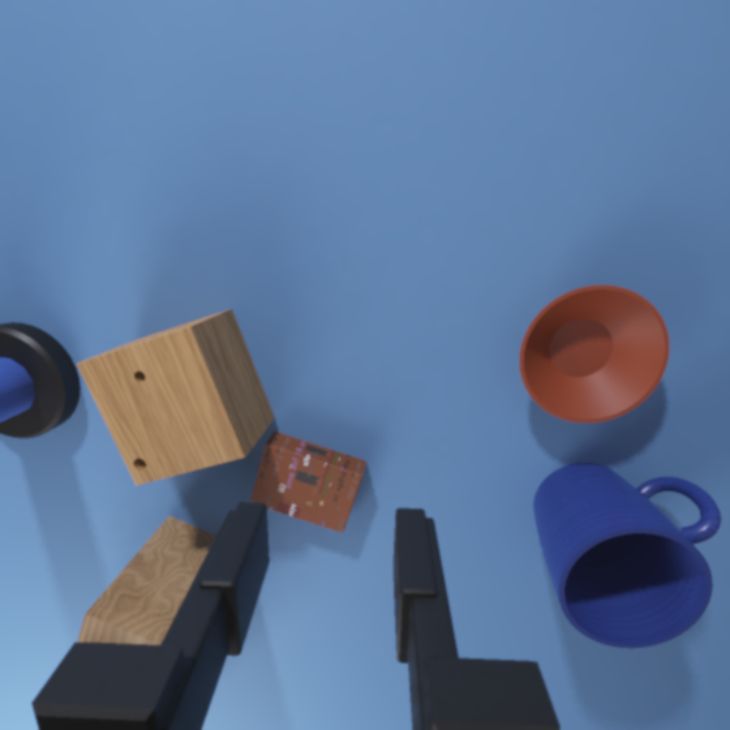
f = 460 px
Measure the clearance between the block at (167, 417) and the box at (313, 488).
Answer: about 1.0 centimeters
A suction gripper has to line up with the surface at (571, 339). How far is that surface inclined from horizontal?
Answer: about 0 degrees
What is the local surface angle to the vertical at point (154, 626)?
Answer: about 0 degrees
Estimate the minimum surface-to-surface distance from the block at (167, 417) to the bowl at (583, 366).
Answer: about 18.1 centimeters
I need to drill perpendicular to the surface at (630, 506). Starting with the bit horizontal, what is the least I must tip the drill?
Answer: about 2 degrees
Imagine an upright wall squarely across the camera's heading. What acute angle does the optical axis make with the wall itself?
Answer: about 17 degrees
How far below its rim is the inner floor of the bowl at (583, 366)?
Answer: about 2.2 centimeters
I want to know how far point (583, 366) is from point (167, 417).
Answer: about 27.6 centimeters
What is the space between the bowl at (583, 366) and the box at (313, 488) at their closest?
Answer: about 12.9 centimeters
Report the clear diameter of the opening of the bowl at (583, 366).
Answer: about 8.5 centimeters
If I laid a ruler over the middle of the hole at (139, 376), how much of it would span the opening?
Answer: about 0.7 centimeters
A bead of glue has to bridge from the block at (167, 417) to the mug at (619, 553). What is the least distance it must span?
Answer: about 20.1 centimeters
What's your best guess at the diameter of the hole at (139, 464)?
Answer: about 0.9 centimeters
